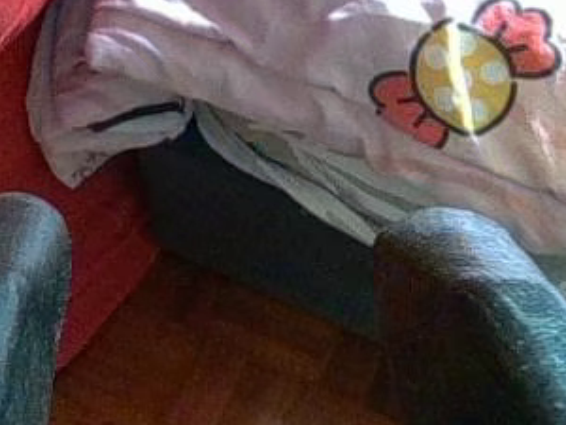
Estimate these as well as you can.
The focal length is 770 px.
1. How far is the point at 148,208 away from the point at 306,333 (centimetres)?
22.0 centimetres.
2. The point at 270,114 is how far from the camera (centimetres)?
50.8 centimetres.
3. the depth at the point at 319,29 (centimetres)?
47.3 centimetres.
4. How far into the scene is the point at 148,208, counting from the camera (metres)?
0.761 metres.
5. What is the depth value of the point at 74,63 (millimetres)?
523 millimetres.
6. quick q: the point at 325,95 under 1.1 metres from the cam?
Yep.
